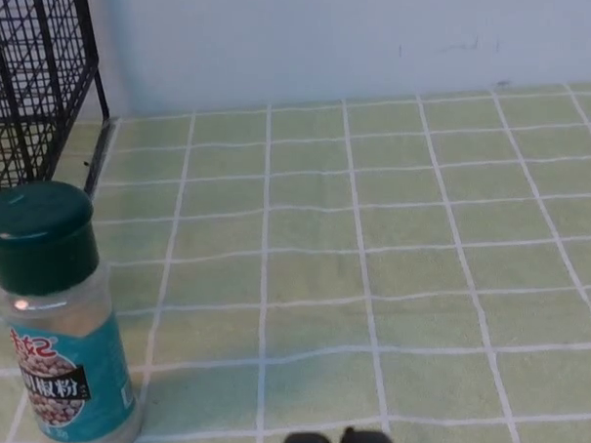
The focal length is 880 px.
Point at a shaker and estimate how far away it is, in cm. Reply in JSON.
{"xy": [61, 322], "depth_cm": 29.6}
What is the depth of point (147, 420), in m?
0.351
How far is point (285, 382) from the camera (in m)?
0.364
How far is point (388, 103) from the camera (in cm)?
57.7
